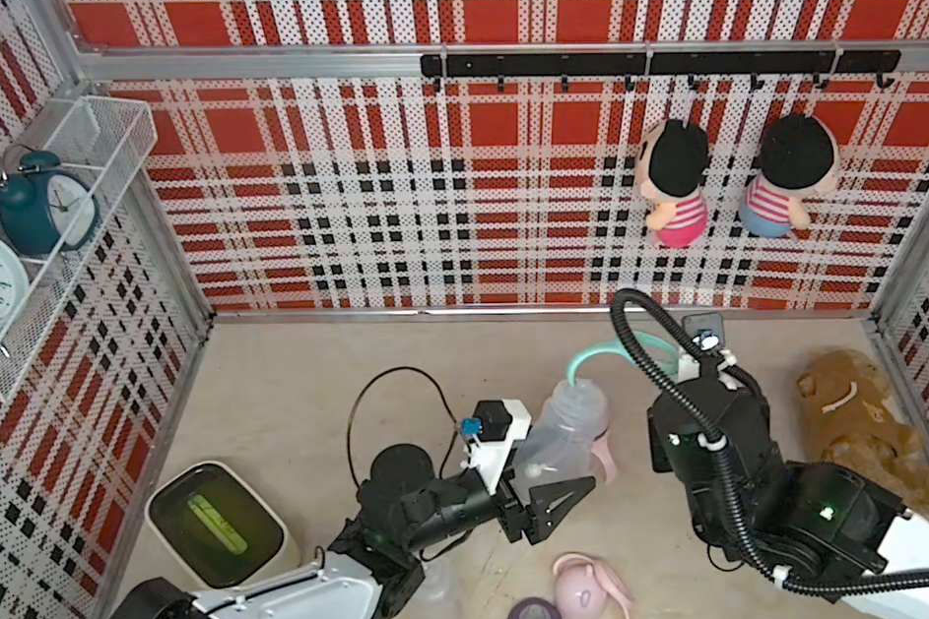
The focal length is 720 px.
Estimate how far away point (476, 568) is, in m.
0.941
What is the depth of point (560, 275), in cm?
127.1
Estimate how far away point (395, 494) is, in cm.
63.4
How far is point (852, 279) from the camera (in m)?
1.232
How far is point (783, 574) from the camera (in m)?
0.464
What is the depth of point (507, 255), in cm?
122.0
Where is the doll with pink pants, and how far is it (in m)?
(675, 154), 0.952 m
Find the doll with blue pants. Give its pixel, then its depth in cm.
(798, 152), 93.9 cm
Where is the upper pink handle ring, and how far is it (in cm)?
(615, 582), 92.0 cm
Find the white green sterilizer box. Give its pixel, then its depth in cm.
(222, 533), 91.8 cm
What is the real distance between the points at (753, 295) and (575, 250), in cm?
32.6
